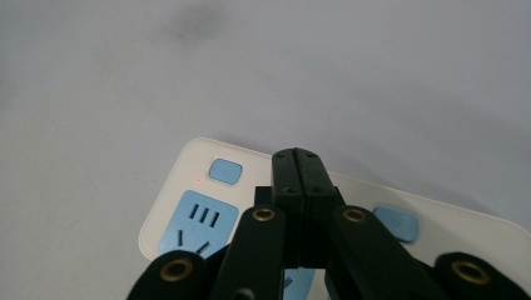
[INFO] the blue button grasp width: 1.1 centimetres
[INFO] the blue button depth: 14.2 centimetres
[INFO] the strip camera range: 13.8 centimetres
